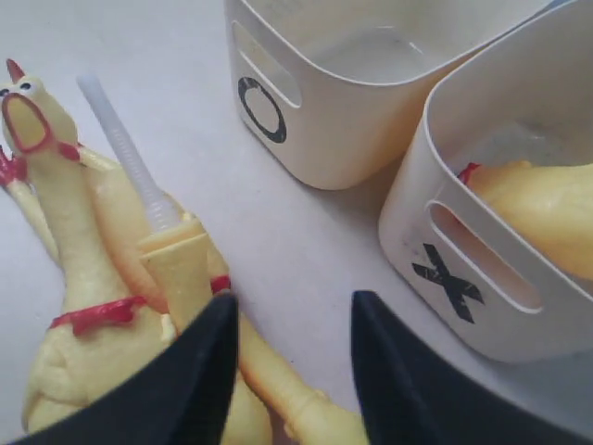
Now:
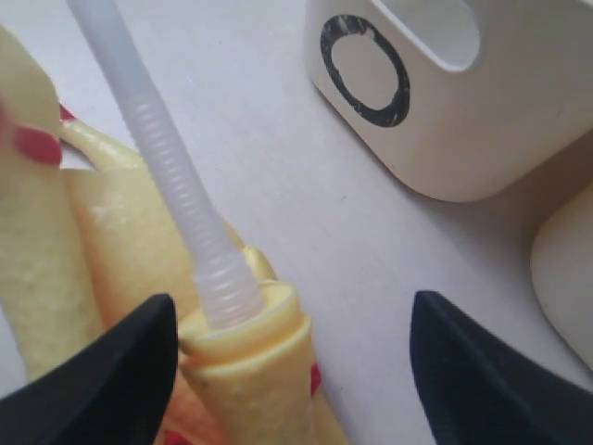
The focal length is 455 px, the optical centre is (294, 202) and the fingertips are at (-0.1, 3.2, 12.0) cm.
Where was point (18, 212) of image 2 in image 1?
[60, 183]
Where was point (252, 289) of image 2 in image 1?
[175, 218]
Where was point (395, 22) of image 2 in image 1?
[267, 82]
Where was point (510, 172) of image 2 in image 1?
[350, 166]
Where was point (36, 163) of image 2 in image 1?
[68, 160]
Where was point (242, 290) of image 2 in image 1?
[168, 217]
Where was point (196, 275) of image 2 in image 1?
[145, 210]
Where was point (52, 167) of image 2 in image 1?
[75, 162]
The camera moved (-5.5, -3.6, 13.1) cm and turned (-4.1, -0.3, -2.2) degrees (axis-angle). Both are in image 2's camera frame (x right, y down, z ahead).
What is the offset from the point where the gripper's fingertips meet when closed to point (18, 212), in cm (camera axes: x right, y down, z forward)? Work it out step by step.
Match in image 1: (60, 183)
Lens distortion: small
With the camera's turn undone = (60, 183) rotated by (4.1, 0.3, 2.2) degrees = (63, 141)
Shift in y = 141 − 212 = -71 px
Pixels from centre = 141 − 202 = -61 px
Depth = (focal length × move down − pixels from centre × move ahead) / shift = (455 × (-3.6) − (-61) × 13.1) / (-71) = (-1638 − (-799.1)) / (-71) = -838.9 / (-71) = 11.8 cm
Right of the camera = (x − centre x) × depth / focal length = (18 − 294) × 11.8 / 455 = -7.2 cm
Down from the camera = (y − centre y) × depth / focal length = (212 − 202) × 11.8 / 455 = 0.3 cm
From the fingertips = (right, down, depth) − fingertips = (-7.2, 0.3, 11.8) − (-0.1, 3.2, 12.0) = (-7.1, -2.9, -0.2) cm
Would the fingertips close on that exact spot? no
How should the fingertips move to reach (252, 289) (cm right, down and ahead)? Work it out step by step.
Match in image 1: (175, 218)
Lens distortion: small
With the camera's turn undone = (175, 218) rotated by (4.1, 0.3, 2.2) degrees = (178, 181)
Shift in y = 181 − 289 = -108 px
Pixels from centre = 181 − 202 = -21 px
Depth = (focal length × move down − pixels from centre × move ahead) / shift = (455 × (-3.6) − (-21) × 13.1) / (-108) = (-1638 − (-275.1)) / (-108) = -1362.9 / (-108) = 12.6 cm
Right of the camera = (x − centre x) × depth / focal length = (252 − 294) × 12.6 / 455 = -1.2 cm
Down from the camera = (y − centre y) × depth / focal length = (289 − 202) × 12.6 / 455 = 2.4 cm
From the fingertips = (right, down, depth) − fingertips = (-1.2, 2.4, 12.6) − (-0.1, 3.2, 12.0) = (-1.1, -0.8, 0.6) cm
Would the fingertips close on that exact spot? maybe
